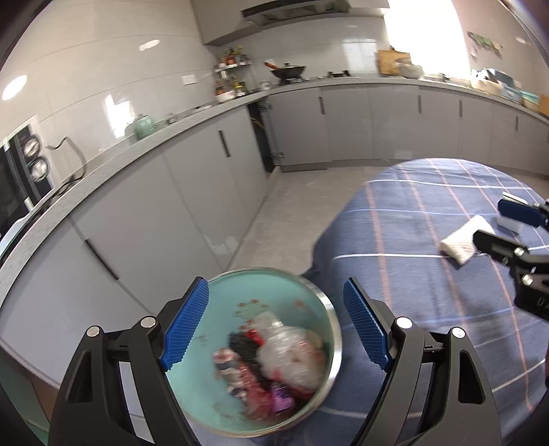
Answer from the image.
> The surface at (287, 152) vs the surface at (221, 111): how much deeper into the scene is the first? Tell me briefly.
34.3 in, approximately.
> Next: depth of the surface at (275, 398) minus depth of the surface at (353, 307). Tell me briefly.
by 5.1 in
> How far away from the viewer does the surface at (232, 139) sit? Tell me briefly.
Depth: 42.1 in.
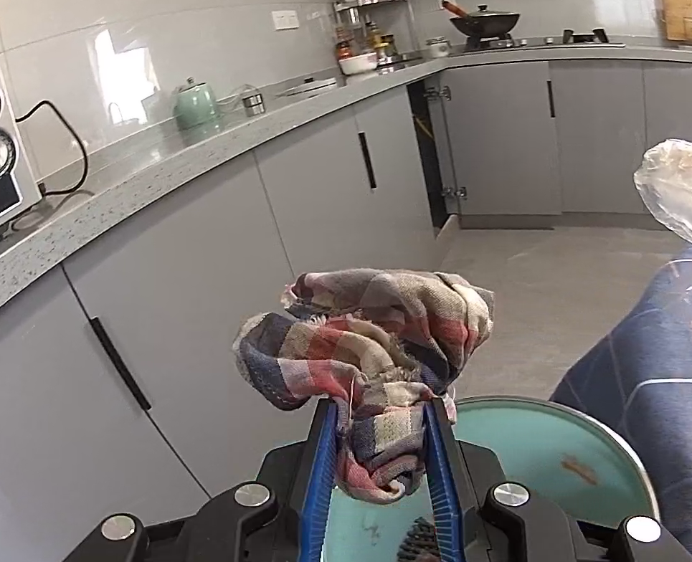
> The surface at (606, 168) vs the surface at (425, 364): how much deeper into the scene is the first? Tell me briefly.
55.3 in, approximately.
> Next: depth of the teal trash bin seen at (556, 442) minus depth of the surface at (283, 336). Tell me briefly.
by 6.4 in
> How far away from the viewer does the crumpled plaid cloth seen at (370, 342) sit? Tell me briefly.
Depth: 4.9 in.
